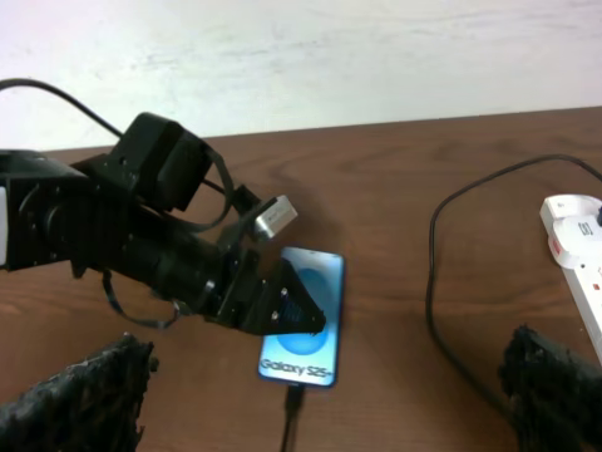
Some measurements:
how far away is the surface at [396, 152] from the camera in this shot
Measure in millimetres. I'd estimate 598 mm.
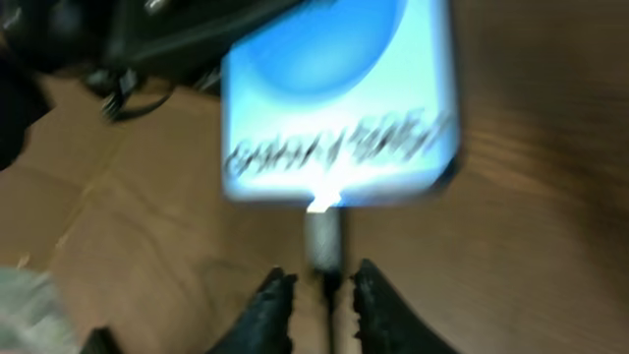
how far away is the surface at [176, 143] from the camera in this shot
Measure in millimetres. I'd estimate 610 mm.
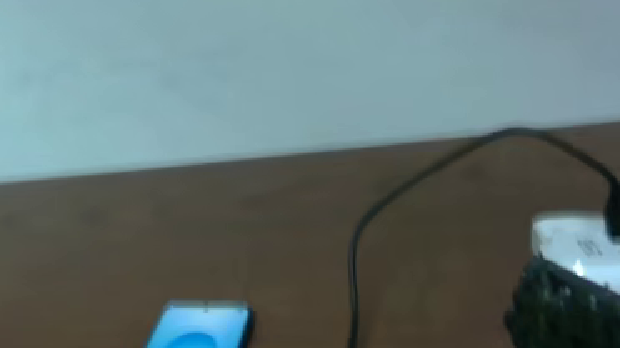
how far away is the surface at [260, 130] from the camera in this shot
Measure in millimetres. I'd estimate 649 mm.
